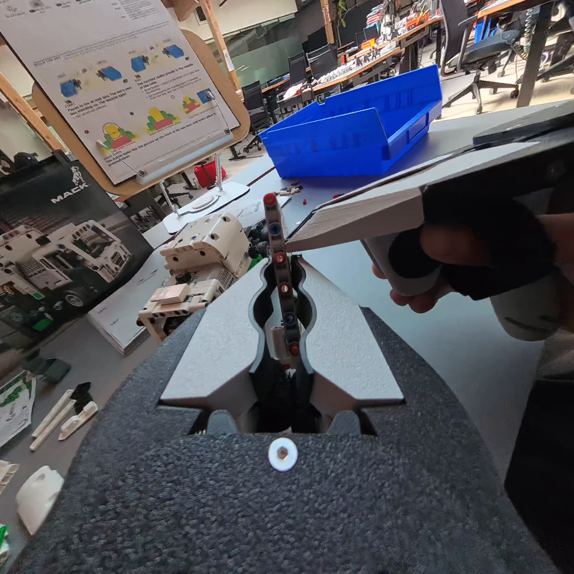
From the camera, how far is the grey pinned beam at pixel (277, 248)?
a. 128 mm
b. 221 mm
a.

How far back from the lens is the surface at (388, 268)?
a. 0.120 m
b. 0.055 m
a.

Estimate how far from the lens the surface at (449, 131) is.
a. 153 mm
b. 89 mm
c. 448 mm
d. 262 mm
c.

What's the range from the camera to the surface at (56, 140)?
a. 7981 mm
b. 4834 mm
b.

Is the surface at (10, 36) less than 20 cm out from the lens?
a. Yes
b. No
b.

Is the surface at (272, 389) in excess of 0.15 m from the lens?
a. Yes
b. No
b.

